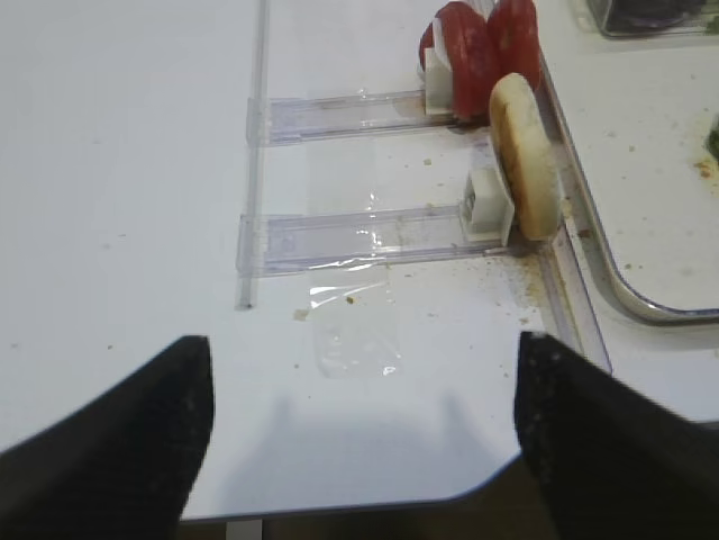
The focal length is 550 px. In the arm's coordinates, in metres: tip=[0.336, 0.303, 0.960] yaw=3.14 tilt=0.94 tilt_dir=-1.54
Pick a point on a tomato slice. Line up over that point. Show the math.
Tomato slice: pixel (512, 19)
Where the gripper would land: (374, 488)
Offset right in the image ≈ 0.091 m
Offset up in the image ≈ 0.254 m
Image right, in the arm's axes = (cos(yaw), sin(yaw)) = (cos(3.14), sin(3.14)) = (-1.000, 0.002)
Image up, in the arm's axes = (-sin(yaw), cos(yaw)) = (-0.002, -1.000)
Move = offset right × image right + offset up × image up = 0.091 × (-1.000, 0.002) + 0.254 × (-0.002, -1.000) = (-0.092, -0.254) m
Target = tip + move = (0.336, 0.303) + (-0.092, -0.254) = (0.244, 0.049) m
Length of the move = √((-0.092)² + (-0.254)²) = 0.270 m
Lined up before moving (within 0.02 m)? 0.270 ≥ 0.02, so no
